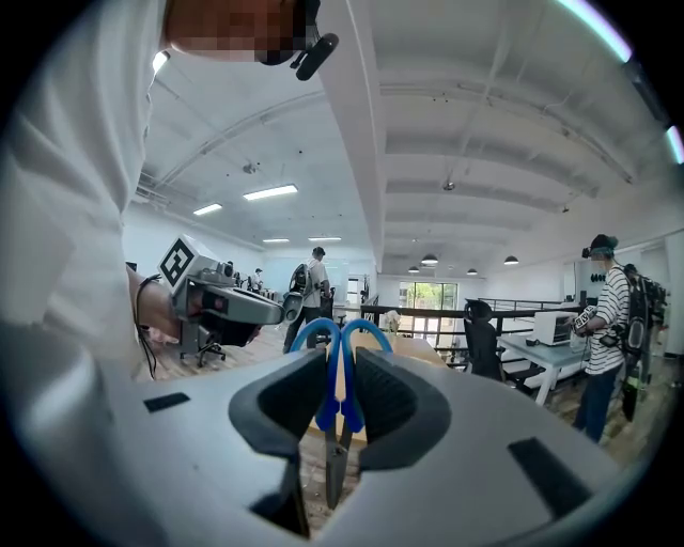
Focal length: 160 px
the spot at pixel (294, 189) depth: 255 centimeters
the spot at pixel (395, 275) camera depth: 640 centimeters
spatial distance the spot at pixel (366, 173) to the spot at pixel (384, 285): 569 centimeters
